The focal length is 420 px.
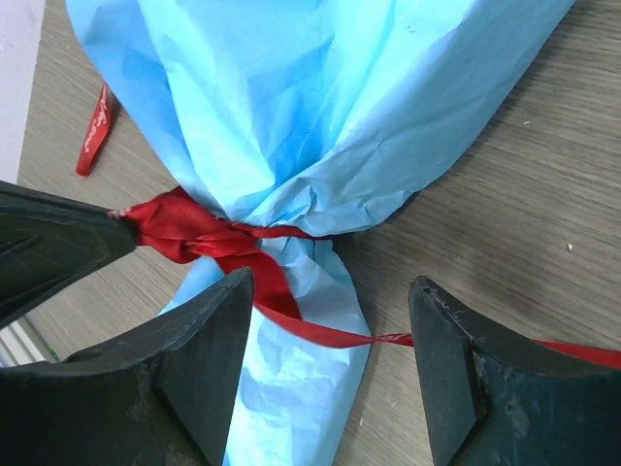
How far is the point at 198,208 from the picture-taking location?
196 mm

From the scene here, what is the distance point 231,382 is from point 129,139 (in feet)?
0.933

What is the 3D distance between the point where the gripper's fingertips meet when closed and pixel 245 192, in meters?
0.059

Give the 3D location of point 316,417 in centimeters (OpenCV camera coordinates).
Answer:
(0.3, 8.5, 19.1)

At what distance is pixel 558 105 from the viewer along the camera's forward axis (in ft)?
0.540

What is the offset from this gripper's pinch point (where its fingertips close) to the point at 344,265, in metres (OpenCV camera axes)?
(0.012, 0.000, 0.079)

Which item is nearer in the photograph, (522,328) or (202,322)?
(202,322)

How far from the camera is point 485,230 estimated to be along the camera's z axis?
183 millimetres

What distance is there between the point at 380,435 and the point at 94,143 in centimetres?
32.3

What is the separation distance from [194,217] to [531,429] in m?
0.163

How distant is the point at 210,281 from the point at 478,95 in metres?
0.137

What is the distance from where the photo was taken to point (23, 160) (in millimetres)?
472

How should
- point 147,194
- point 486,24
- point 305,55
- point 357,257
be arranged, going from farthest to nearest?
point 147,194
point 357,257
point 305,55
point 486,24

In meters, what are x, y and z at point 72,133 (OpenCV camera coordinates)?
(-0.223, -0.093, 0.406)

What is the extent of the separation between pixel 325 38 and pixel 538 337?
14.8 centimetres

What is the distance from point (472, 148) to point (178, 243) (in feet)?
0.456

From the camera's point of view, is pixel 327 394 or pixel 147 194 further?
pixel 147 194

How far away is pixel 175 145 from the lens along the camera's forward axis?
0.198 meters

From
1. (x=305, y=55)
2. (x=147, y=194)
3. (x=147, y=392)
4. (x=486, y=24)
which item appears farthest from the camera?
(x=147, y=194)

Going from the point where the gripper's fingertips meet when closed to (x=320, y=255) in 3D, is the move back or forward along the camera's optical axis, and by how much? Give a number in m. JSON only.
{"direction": "forward", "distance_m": 0.051}

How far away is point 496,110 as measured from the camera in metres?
0.164

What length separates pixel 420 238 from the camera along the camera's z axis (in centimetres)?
20.2

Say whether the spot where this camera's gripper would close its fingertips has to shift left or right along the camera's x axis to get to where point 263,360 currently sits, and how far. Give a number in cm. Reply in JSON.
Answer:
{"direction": "left", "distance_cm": 2.8}

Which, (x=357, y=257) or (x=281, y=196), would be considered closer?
(x=281, y=196)

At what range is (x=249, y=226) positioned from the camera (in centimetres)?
19.2

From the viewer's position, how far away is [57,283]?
17.5 centimetres

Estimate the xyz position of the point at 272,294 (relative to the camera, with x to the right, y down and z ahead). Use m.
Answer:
(-0.016, 0.027, 0.182)
